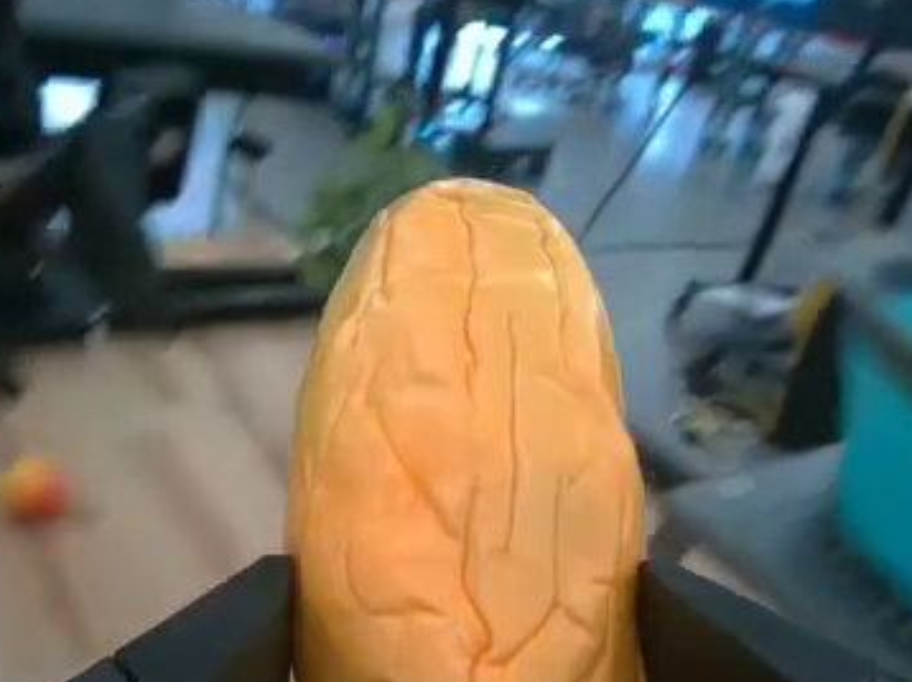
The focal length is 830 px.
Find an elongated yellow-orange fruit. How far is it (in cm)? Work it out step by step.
Pixel: (464, 522)
Edge pixels: (289, 540), (643, 540)
Span in pixels = 643 − 289 = 354 px
Actual span ≈ 4.5 cm
Distance = focal length × actual span / span in pixels = 830 × 4.5 / 354 = 10.6 cm
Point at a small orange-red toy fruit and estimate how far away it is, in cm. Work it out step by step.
Pixel: (34, 497)
Edge pixels: (33, 456), (33, 520)
Span in pixels = 520 − 456 = 64 px
Actual span ≈ 3.3 cm
Distance = focal length × actual span / span in pixels = 830 × 3.3 / 64 = 42.8 cm
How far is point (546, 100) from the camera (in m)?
4.98
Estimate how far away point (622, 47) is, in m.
4.79
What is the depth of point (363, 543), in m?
0.10
